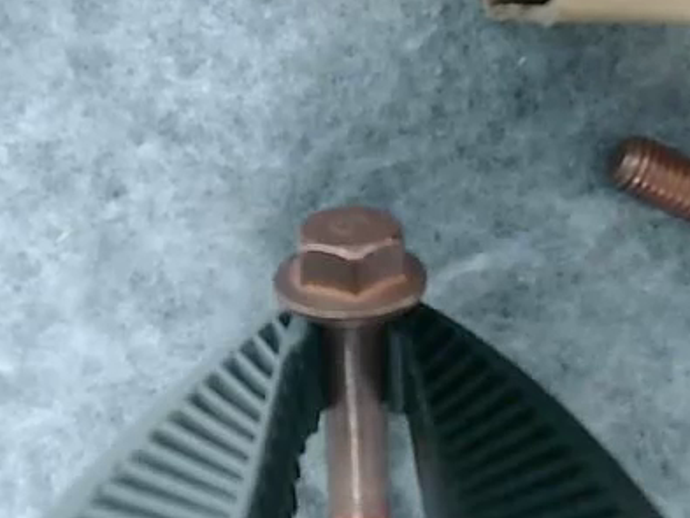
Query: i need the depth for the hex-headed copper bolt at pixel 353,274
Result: 113 millimeters
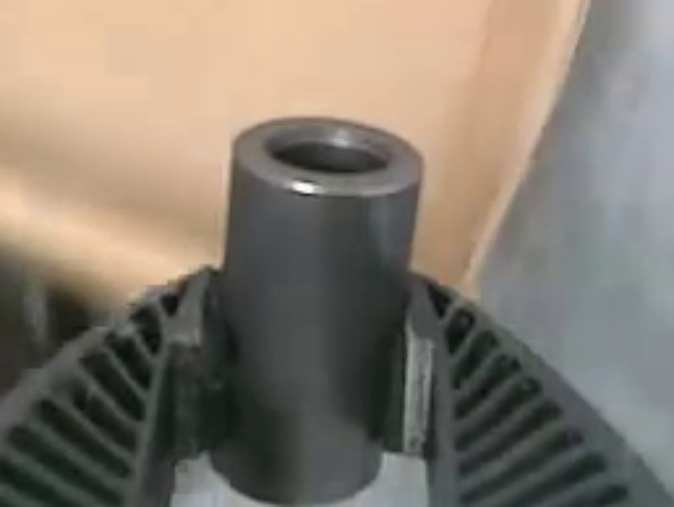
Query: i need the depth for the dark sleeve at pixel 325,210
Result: 107 millimeters
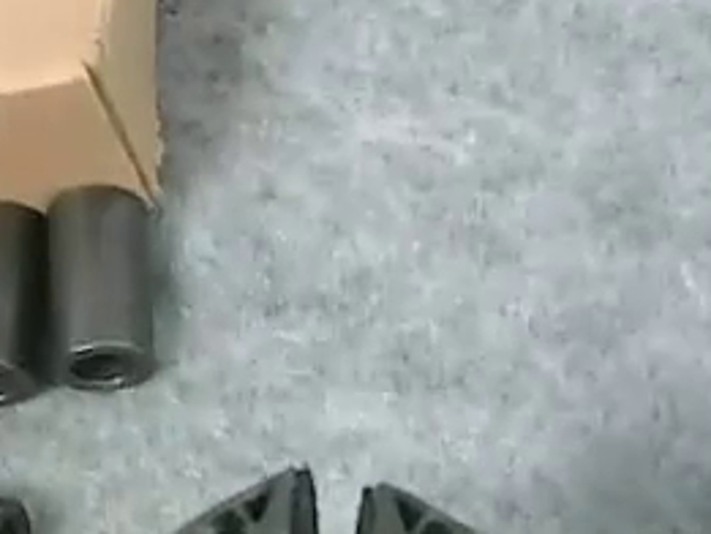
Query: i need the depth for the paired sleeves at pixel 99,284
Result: 219 millimeters
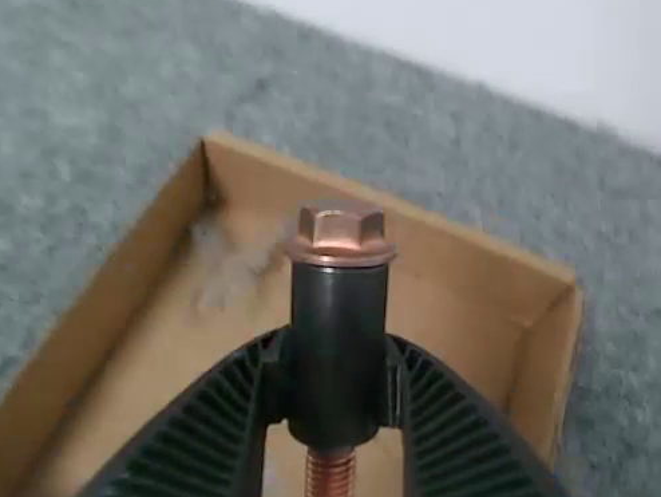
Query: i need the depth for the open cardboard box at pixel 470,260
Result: 240 millimeters
